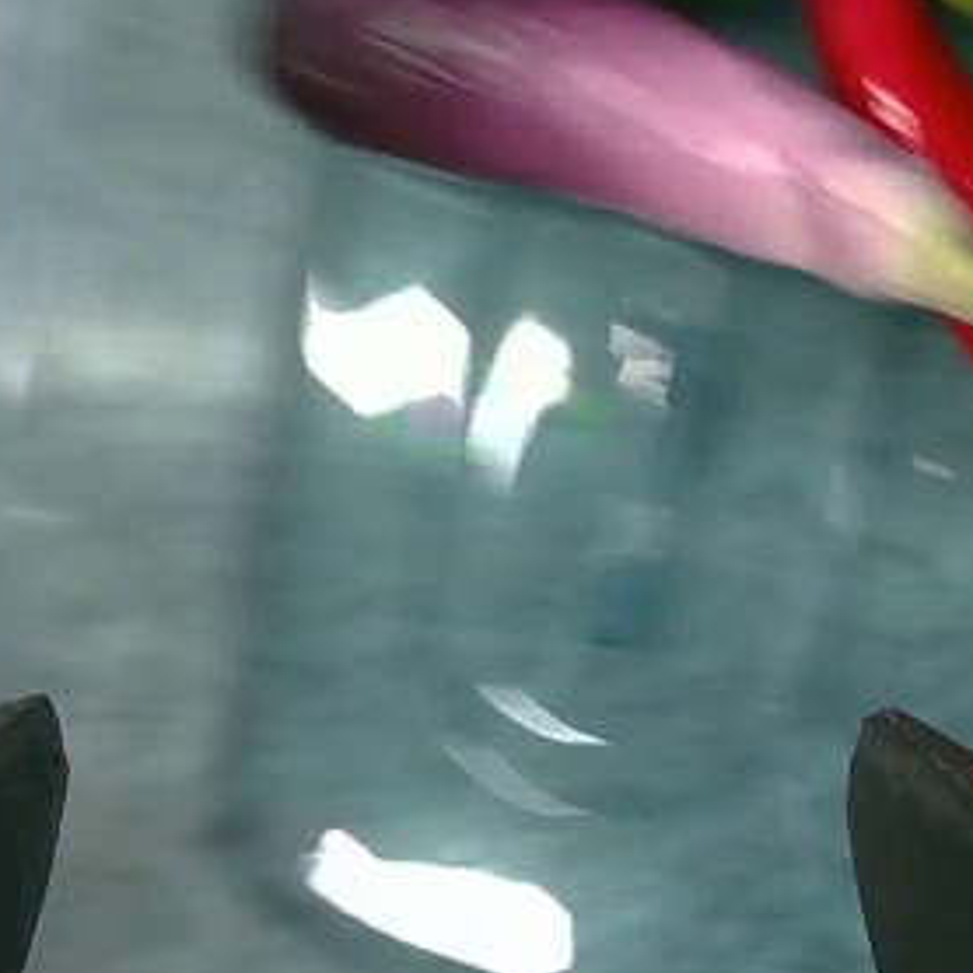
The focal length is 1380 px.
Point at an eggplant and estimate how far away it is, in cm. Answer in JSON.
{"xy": [446, 54], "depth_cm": 26.4}
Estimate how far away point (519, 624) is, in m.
0.316
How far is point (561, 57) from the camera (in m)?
0.255
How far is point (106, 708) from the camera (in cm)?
34.3
